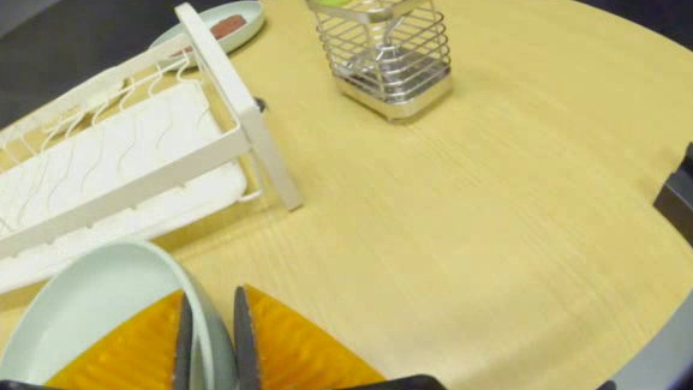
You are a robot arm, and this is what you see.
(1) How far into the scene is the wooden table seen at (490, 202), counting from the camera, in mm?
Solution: about 229mm
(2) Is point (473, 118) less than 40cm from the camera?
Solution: yes
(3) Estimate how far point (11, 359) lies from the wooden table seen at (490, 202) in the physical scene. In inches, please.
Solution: about 12.4in
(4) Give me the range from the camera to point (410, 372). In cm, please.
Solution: about 16.9cm
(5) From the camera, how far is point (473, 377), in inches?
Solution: about 6.2in
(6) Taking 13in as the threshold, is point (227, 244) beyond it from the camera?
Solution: no
